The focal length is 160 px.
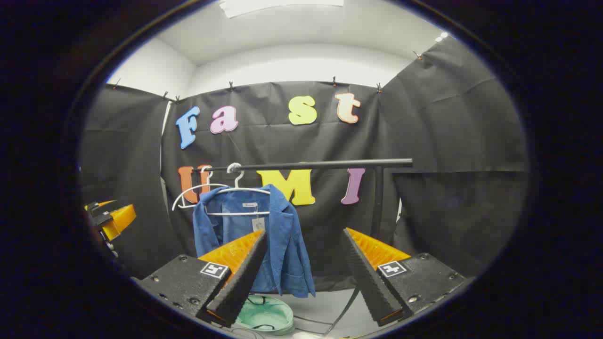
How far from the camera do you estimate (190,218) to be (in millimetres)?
780

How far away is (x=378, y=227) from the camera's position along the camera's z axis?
0.268 meters

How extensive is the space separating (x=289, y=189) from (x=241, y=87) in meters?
0.931

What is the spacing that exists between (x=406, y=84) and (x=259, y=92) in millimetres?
997

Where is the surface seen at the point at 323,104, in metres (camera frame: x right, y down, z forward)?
(0.147, -0.551, 0.955)

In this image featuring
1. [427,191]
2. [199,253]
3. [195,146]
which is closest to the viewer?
[199,253]

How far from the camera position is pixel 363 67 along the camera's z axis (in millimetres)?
1010

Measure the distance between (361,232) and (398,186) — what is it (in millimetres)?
455

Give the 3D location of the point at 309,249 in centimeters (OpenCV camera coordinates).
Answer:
(4.3, 60.3, 92.6)

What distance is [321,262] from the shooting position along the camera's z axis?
0.951 metres

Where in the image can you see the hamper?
(264, 314)

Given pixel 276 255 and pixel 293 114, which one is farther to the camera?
pixel 293 114

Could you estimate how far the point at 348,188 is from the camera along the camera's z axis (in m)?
0.936

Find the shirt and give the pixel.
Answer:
(282, 242)

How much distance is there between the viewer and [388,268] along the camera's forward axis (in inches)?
2.50

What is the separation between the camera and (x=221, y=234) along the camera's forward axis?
0.458 m

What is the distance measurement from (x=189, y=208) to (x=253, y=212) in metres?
0.688

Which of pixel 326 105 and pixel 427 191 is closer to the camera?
pixel 427 191

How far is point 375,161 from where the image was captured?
25.9 centimetres
